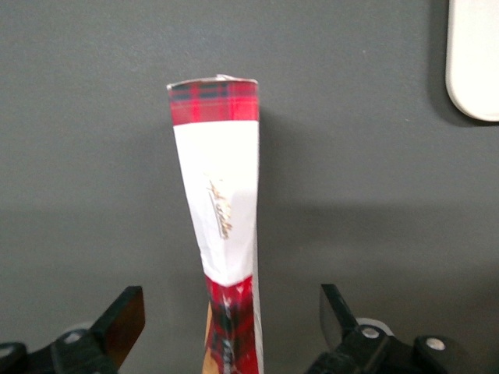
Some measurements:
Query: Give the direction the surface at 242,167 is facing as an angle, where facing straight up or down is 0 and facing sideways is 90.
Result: roughly 38 deg
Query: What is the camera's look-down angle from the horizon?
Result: roughly 81 deg
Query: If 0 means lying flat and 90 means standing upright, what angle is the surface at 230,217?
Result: roughly 17 deg
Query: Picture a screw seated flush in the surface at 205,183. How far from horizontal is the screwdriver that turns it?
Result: roughly 74 deg
